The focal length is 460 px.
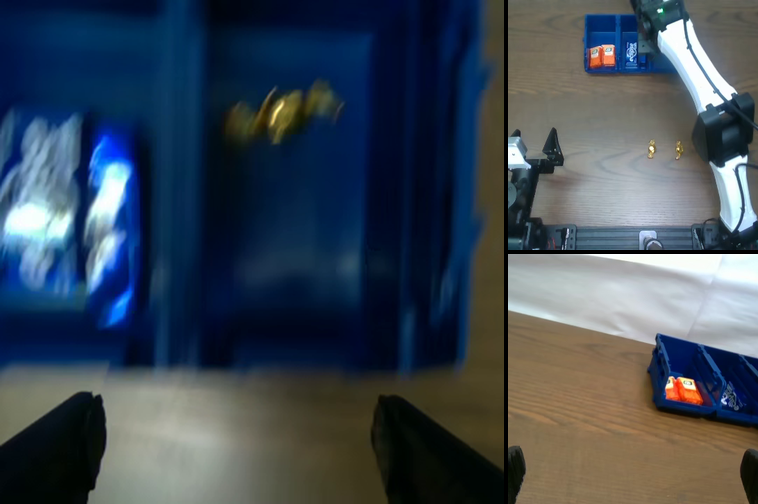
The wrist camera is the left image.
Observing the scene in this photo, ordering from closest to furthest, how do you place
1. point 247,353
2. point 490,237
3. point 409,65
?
point 409,65 < point 247,353 < point 490,237

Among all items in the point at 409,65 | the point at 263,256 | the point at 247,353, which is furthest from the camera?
the point at 263,256

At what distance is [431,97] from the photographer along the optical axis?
0.165 meters

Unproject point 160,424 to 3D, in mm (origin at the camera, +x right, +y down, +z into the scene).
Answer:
(-45, 85, 224)

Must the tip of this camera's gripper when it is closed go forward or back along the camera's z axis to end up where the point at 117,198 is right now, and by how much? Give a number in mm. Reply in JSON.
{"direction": "forward", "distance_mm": 88}

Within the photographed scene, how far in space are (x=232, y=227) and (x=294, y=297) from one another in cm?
4.7

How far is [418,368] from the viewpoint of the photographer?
185 millimetres

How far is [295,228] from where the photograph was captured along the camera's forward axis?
228 mm

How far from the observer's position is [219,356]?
0.202m

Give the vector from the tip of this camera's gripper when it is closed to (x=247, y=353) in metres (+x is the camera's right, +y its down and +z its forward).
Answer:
(-0.001, 0.014, 0.107)

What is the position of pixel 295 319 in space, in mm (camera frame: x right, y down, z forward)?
(22, 34, 228)

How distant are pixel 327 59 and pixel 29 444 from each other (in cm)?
21.3

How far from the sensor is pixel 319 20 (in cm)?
20.6

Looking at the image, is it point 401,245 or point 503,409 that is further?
point 503,409

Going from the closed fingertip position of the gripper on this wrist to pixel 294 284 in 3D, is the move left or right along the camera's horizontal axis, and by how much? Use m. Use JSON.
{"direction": "right", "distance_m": 0.023}

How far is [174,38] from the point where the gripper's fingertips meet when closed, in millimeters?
110

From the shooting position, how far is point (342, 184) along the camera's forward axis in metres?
0.230

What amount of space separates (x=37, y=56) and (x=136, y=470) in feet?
0.638

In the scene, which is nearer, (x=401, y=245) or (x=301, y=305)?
(x=401, y=245)

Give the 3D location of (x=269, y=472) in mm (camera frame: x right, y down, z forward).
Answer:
(9, 113, 232)

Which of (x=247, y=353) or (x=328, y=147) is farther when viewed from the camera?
(x=328, y=147)

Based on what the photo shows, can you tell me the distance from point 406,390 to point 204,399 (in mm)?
106

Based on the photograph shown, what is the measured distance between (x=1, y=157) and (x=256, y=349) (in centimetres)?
13.6

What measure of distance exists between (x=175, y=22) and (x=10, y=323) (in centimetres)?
14.3

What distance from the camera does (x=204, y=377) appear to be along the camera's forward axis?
227mm

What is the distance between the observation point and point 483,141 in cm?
24.6

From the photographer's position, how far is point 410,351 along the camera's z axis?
0.186 meters
